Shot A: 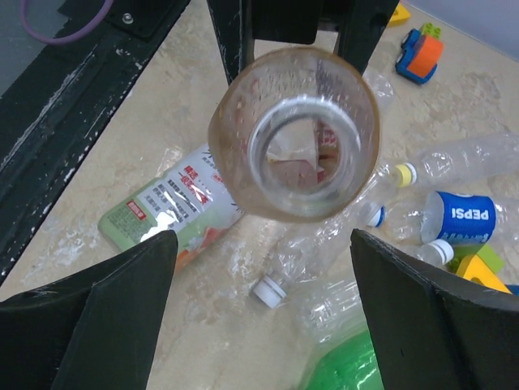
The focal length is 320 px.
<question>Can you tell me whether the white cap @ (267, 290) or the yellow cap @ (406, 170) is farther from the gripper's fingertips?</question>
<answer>the yellow cap</answer>
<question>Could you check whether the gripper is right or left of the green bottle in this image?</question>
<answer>left</answer>
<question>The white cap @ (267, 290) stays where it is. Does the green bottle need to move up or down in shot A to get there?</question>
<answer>up</answer>
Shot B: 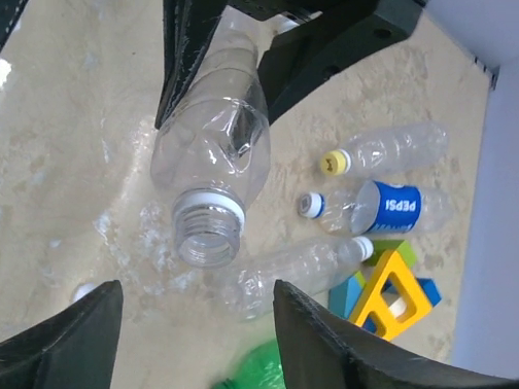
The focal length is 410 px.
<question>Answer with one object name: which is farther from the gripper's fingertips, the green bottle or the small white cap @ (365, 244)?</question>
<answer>the small white cap</answer>
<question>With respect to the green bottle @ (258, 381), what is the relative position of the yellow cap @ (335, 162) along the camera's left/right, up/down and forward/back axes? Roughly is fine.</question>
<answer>right by 10 centimeters, up by 23 centimeters and forward by 7 centimeters</answer>
